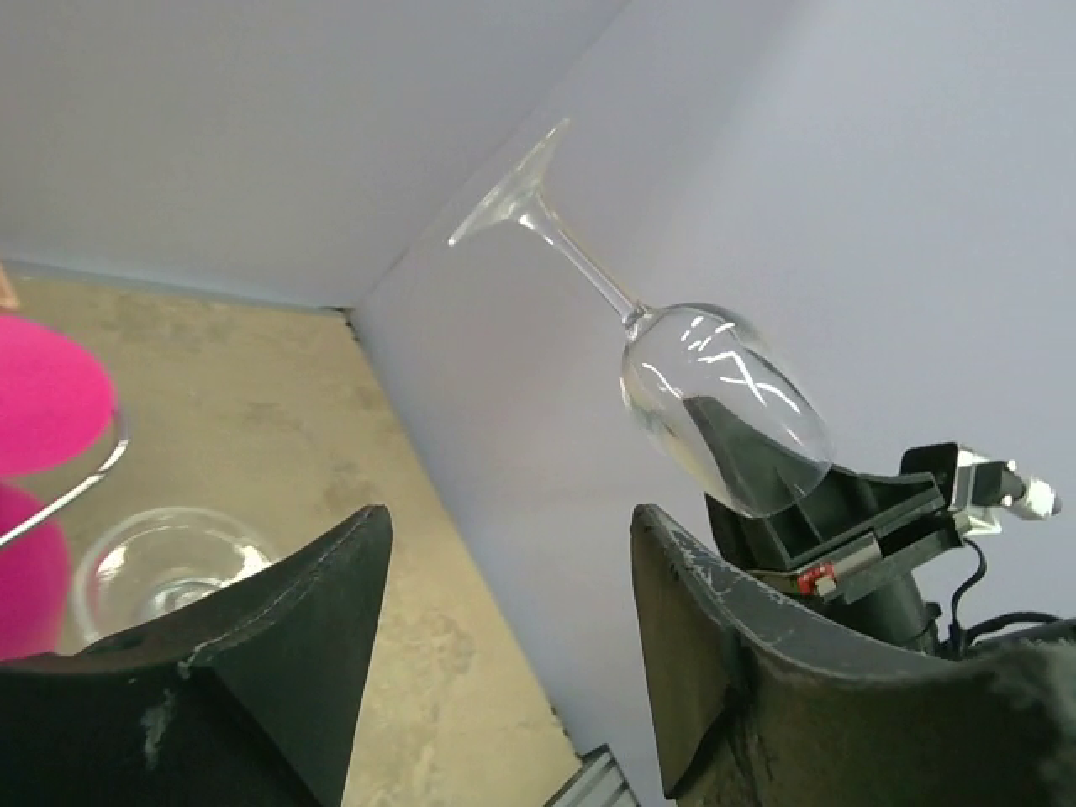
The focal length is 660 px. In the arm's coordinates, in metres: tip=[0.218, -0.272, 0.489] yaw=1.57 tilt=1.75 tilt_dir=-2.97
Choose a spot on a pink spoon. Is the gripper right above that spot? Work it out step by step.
Pink spoon: pixel (58, 394)
Going straight down, the gripper lands: below the image
Offset right in the image ≈ -0.104 m
Offset up in the image ≈ 0.083 m
Image right, in the arm's axes = (cos(yaw), sin(yaw)) = (cos(1.57), sin(1.57)) = (0.001, 1.000)
Image up, in the arm's axes = (-sin(yaw), cos(yaw)) = (-1.000, 0.001)
Move = offset right × image right + offset up × image up = -0.104 × (0.001, 1.000) + 0.083 × (-1.000, 0.001) = (-0.083, -0.104) m
New position = tip + move = (0.218, -0.272) + (-0.083, -0.104) = (0.135, -0.376) m
Length of the move = √((-0.083)² + (-0.104)²) = 0.133 m
Lined up (within 0.02 m)? 0.133 ≥ 0.02, so no
